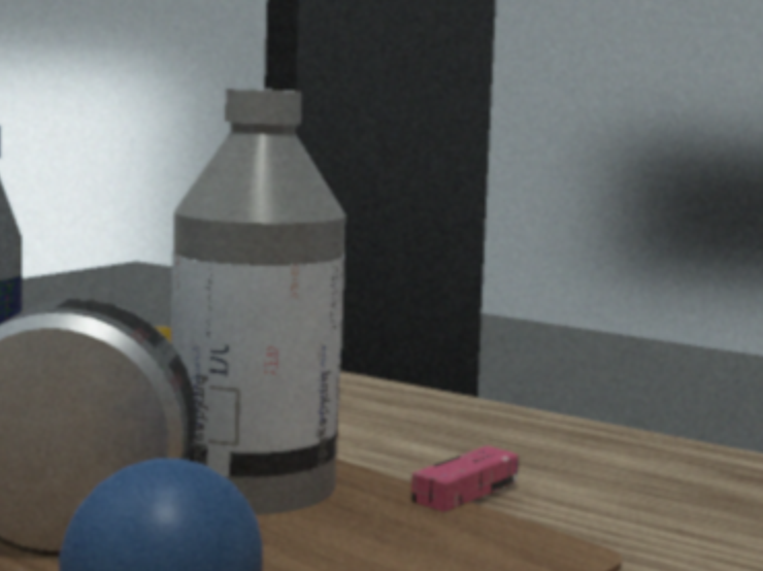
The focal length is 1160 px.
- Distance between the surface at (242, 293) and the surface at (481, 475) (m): 0.125
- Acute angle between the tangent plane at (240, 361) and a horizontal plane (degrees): 90
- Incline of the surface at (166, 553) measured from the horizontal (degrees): 63
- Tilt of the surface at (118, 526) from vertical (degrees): 40
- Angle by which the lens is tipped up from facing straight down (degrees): 80
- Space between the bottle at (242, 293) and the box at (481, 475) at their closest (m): 0.033
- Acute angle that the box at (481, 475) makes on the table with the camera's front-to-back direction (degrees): 41
